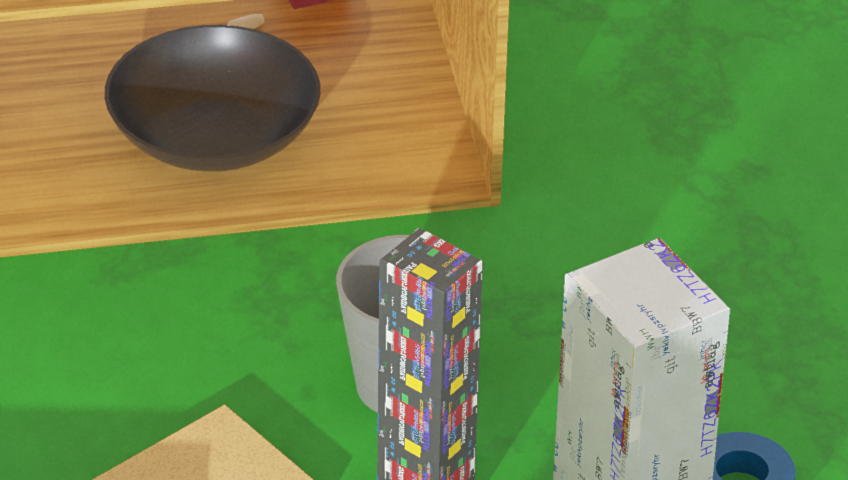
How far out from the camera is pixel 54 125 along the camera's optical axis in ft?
7.531

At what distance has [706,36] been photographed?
2394mm

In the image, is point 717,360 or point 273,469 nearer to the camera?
point 717,360

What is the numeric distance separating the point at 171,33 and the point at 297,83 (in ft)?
0.312

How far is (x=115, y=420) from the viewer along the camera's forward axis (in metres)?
2.088

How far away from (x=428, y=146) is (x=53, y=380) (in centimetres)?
32.8

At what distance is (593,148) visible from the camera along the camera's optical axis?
229.7 cm

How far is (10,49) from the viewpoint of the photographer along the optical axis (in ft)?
7.738

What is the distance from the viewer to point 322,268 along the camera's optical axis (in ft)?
7.214

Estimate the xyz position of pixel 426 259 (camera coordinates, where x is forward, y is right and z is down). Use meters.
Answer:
(1.910, 0.001, 0.011)

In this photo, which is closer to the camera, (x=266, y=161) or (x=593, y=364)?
(x=593, y=364)

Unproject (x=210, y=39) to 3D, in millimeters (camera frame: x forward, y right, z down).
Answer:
(2321, -147, -138)

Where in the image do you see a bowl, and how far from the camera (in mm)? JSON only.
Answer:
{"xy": [212, 96], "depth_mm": 2316}

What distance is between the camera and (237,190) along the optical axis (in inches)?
88.45

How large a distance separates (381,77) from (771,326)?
1.153 feet

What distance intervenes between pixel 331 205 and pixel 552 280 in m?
0.159

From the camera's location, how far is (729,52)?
238.1 centimetres

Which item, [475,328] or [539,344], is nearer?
[475,328]
